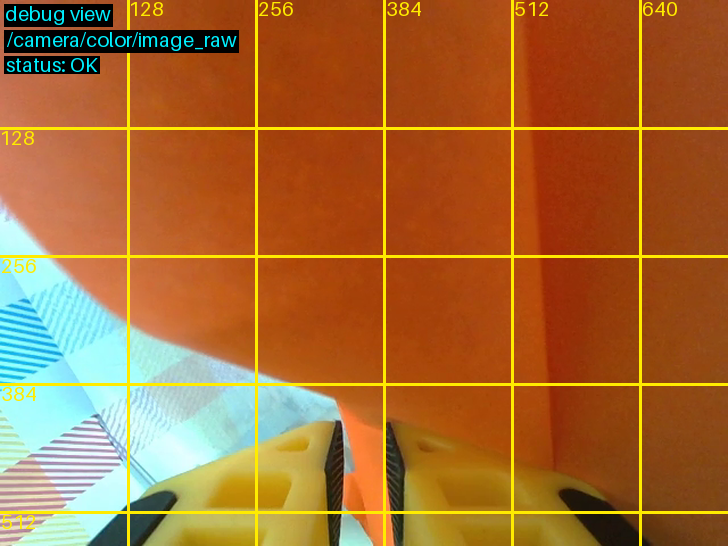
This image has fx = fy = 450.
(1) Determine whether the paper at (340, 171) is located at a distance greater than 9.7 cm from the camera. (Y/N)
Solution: N.
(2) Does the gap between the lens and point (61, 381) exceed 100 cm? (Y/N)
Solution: N.
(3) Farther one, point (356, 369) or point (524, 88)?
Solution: Looks like point (356, 369).
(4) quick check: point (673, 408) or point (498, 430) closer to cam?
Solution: Point (673, 408), I think.
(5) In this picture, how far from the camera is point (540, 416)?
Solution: Close to 6.7 cm.
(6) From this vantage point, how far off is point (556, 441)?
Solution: Looks like 6.6 cm.
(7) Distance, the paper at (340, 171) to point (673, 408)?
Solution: Best guess: 5.4 cm.
